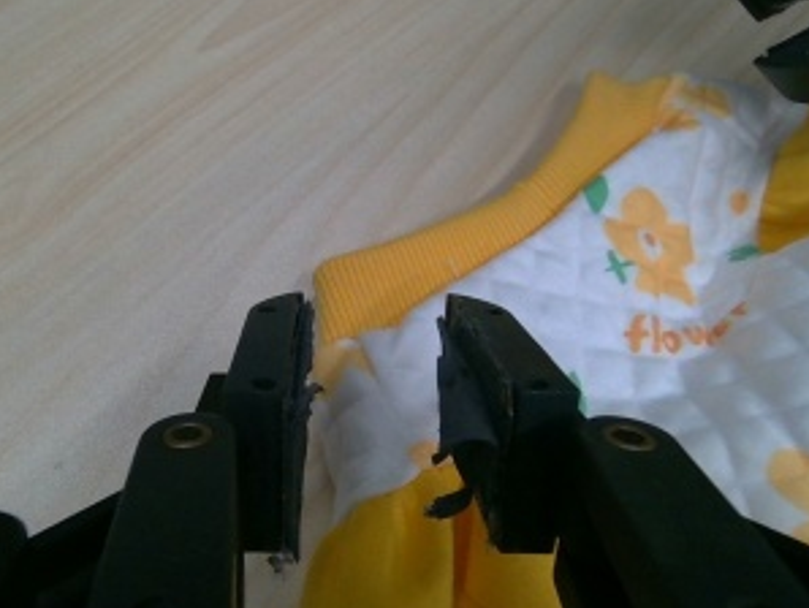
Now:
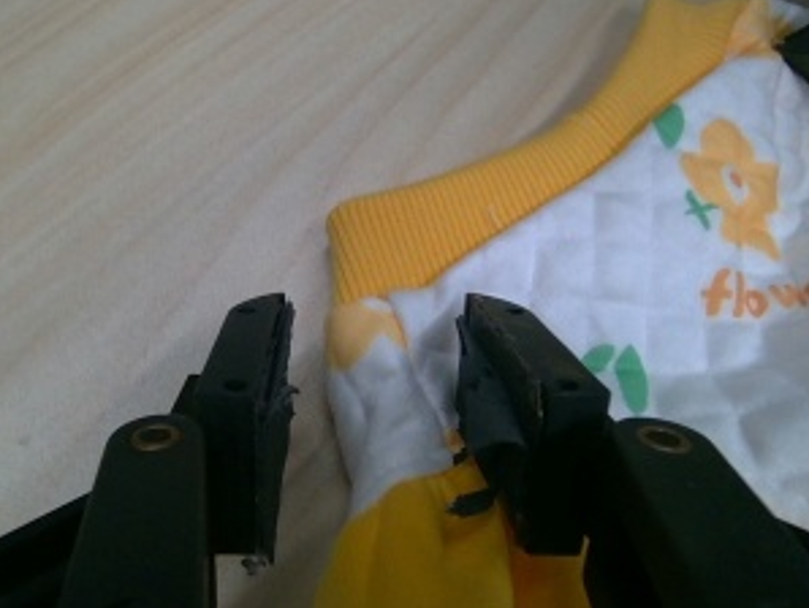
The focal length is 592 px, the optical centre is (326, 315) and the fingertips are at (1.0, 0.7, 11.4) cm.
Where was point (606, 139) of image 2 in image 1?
[547, 203]
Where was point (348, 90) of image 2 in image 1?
[332, 159]
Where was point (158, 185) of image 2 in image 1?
[169, 244]
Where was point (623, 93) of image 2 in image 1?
[561, 163]
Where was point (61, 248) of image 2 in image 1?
[87, 299]
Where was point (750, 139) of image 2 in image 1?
[665, 204]
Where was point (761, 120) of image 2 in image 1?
[679, 186]
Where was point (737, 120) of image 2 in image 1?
[654, 188]
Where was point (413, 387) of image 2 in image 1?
[382, 409]
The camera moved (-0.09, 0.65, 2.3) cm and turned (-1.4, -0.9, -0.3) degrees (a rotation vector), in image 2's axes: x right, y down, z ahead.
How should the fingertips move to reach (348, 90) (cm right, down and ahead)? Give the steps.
In image 1: (332, 159)
Lens distortion: small
Corrected for the turn = (332, 159) rotated by (1.4, 0.9, 0.3) degrees = (342, 143)
Parallax in y = 143 - 90 = 53 px
Pixels from centre = 143 - 315 = -172 px
Depth = (focal length × move down - pixels from centre × move ahead) / parallax = (592 × 0.65 - (-172) × 2.3) / 53 = (384.8 - (-395.6)) / 53 = 780.4 / 53 = 14.7 cm
Right of the camera = (x - centre x) × depth / focal length = (348 - 326) × 14.7 / 592 = 0.5 cm
Down from the camera = (y - centre y) × depth / focal length = (90 - 315) × 14.7 / 592 = -5.6 cm
Offset = (right, down, depth) - fingertips = (0.5, -5.6, 14.7) - (1.0, 0.7, 11.4) = (-0.5, -6.3, 3.3) cm
Between the fingers? no
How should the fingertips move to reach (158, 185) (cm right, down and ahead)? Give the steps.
In image 1: (169, 244)
Lens distortion: small
Corrected for the turn = (169, 244) rotated by (1.4, 0.9, 0.3) degrees = (179, 229)
Parallax in y = 229 - 185 = 44 px
Pixels from centre = 229 - 315 = -86 px
Depth = (focal length × move down - pixels from centre × move ahead) / parallax = (592 × 0.65 - (-86) × 2.3) / 44 = (384.8 - (-197.8)) / 44 = 582.6 / 44 = 13.2 cm
Right of the camera = (x - centre x) × depth / focal length = (158 - 326) × 13.2 / 592 = -3.7 cm
Down from the camera = (y - centre y) × depth / focal length = (185 - 315) × 13.2 / 592 = -2.9 cm
Offset = (right, down, depth) - fingertips = (-3.7, -2.9, 13.2) - (1.0, 0.7, 11.4) = (-4.7, -3.6, 1.8) cm
Between the fingers? no
